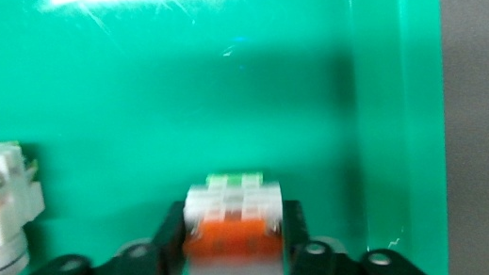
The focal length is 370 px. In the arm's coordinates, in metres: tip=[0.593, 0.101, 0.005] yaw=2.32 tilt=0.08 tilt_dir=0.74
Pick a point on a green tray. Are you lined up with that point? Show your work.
Green tray: pixel (168, 26)
Where the gripper would land: (237, 237)
Offset right in the picture: about -0.027 m
Offset up in the picture: about 0.095 m
Picture right, in the arm's axes = (cos(yaw), sin(yaw)) = (cos(2.32), sin(2.32)) = (-0.681, 0.732)
Picture up, in the arm's axes = (-sin(yaw), cos(yaw)) = (-0.732, -0.681)
Move = offset right * picture right + offset up * picture up = -0.027 * (-0.681, 0.732) + 0.095 * (-0.732, -0.681) = (-0.051, -0.084) m
New position = tip + move = (0.593, 0.101) + (-0.051, -0.084) = (0.542, 0.017) m
Distance to move = sqrt((-0.051)^2 + (-0.084)^2) = 0.098 m
Lined up (within 0.02 m)? 0.098 >= 0.02, so no
